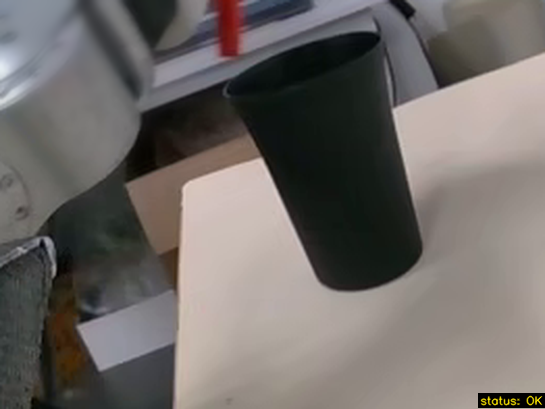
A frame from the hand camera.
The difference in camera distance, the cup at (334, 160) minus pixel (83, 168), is 12 centimeters.
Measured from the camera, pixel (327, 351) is 38 centimeters away.
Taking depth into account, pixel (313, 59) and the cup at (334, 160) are 7 centimeters apart.
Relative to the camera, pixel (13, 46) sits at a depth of 25 centimeters.
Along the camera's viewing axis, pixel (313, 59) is 43 centimeters out.
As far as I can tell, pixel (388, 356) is 36 centimeters from the camera.
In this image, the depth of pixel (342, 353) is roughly 37 centimeters.
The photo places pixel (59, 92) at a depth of 25 centimeters.
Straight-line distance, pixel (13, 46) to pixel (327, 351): 20 centimeters.
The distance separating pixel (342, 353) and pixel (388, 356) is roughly 2 centimeters.
